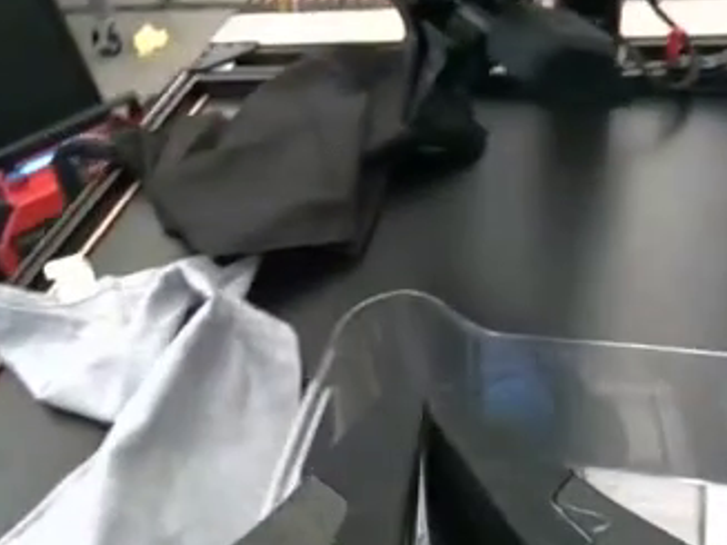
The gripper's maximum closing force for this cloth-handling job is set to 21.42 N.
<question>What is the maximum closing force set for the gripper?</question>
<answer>The maximum closing force is set to 21.42 N.</answer>
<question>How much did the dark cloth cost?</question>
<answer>Can't tell from a photo</answer>
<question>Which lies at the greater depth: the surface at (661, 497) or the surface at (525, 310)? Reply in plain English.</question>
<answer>Between the surface at (661, 497) and the surface at (525, 310), the one lying at greater depth is the surface at (525, 310).</answer>
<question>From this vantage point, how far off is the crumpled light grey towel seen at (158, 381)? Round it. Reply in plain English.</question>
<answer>The distance from the camera to the crumpled light grey towel seen at (158, 381) is 14 inches.</answer>
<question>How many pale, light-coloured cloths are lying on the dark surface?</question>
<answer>One</answer>
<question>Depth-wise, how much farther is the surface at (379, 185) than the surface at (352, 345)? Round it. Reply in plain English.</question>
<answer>The difference in camera distance, the surface at (379, 185) minus the surface at (352, 345), is 9 inches.</answer>
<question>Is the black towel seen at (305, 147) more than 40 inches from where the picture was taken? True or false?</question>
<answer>false</answer>
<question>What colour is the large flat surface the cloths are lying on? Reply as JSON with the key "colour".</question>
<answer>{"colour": "black"}</answer>
